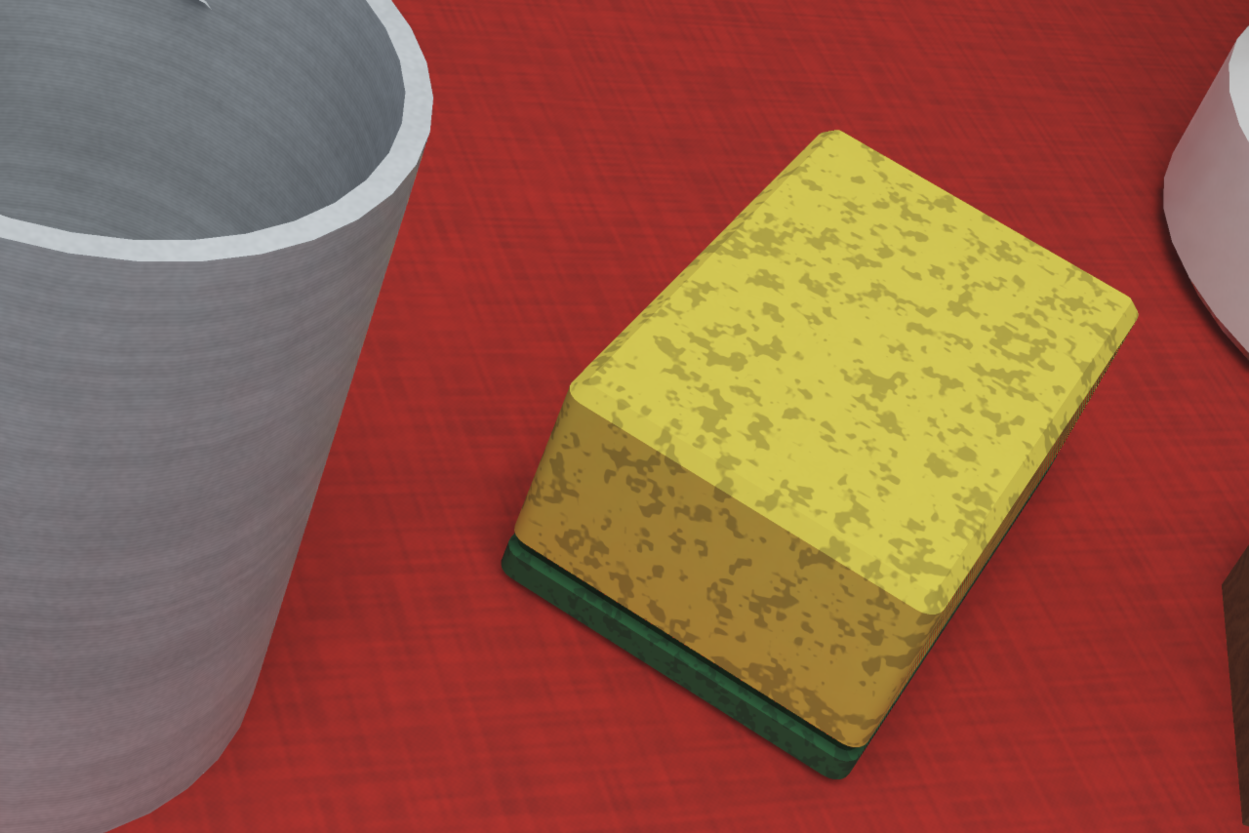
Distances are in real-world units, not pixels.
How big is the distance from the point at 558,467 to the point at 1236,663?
0.376ft

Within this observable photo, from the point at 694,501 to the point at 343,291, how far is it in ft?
0.269

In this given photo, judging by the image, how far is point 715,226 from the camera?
0.418 metres

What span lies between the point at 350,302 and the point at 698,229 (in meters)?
0.168

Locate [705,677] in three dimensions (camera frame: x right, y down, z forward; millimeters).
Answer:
(11, 35, 334)

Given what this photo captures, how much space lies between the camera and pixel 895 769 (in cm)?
33.9

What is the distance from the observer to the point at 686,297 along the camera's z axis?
0.340 metres

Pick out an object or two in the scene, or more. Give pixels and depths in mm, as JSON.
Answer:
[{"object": "sponge", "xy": [815, 446], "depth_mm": 325}]

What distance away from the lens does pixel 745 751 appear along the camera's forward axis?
0.333 meters

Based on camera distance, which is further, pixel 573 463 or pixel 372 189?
pixel 573 463

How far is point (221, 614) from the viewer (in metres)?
0.276

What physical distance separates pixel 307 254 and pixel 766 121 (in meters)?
0.217

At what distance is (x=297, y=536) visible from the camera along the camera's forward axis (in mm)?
286

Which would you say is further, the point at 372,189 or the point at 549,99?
the point at 549,99

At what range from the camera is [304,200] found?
0.950 ft

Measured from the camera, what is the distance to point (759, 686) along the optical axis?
33.0 centimetres

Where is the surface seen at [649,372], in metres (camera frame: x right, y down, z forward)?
(0.003, -0.006, 0.326)
